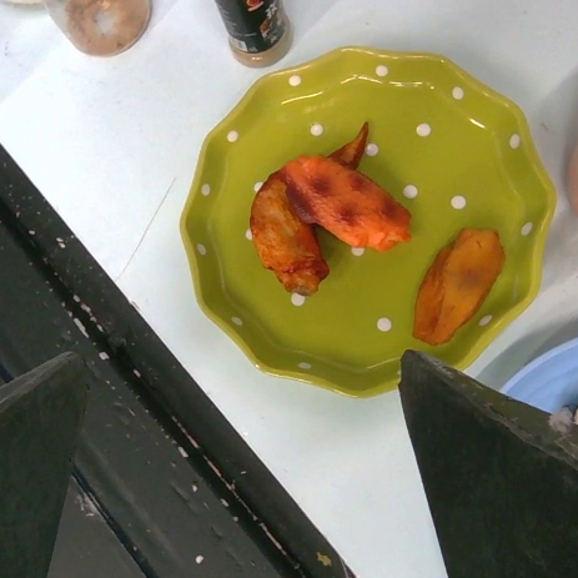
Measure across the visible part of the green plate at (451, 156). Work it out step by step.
Real span ≈ 19.1 cm
Edge pixels: (191, 271), (542, 166)
Span in the image = √((542 − 191)² + (271 − 166)²) = 366 px
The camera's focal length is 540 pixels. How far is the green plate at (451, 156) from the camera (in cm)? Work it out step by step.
Depth = focal length × real span / span in the image = 540 × 19.1 / 366 = 28.2 cm
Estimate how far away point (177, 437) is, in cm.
31.4
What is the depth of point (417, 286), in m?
0.288
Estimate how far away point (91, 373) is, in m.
0.329
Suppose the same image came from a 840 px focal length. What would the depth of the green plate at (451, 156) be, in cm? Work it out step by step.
Depth = focal length × real span / span in the image = 840 × 19.1 / 366 = 43.8 cm
